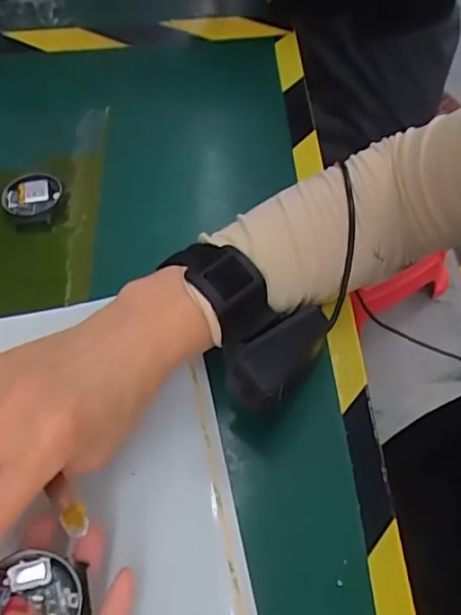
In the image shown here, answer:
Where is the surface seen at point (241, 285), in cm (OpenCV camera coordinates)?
(0.6, -1.2, 30.8)

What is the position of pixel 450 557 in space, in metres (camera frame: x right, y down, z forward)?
(0.164, 0.186, 0.438)

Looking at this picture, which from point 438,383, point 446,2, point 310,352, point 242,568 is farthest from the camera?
point 438,383

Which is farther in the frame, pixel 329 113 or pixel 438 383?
pixel 438 383

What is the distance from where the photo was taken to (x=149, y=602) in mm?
285

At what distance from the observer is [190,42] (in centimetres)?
55.9

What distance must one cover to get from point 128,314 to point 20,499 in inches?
3.94

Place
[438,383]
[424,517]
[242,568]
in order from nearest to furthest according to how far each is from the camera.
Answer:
[242,568]
[424,517]
[438,383]

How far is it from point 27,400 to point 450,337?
1.093m

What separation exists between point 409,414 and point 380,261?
2.868 ft

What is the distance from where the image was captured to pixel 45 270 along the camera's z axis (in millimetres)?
431

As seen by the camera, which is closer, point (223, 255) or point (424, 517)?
point (223, 255)

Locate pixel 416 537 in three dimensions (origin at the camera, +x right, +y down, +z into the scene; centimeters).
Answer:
(14.5, 17.8, 45.5)

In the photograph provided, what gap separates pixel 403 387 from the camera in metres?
1.159

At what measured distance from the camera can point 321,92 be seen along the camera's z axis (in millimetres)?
736

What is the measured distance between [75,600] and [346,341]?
215 mm

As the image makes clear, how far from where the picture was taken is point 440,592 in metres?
0.433

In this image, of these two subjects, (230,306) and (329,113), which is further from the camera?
(329,113)

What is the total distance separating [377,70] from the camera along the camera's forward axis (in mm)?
737

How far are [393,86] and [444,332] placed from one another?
594mm

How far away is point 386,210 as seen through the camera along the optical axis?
340 mm

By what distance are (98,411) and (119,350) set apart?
3.3 centimetres

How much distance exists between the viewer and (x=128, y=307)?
297 millimetres
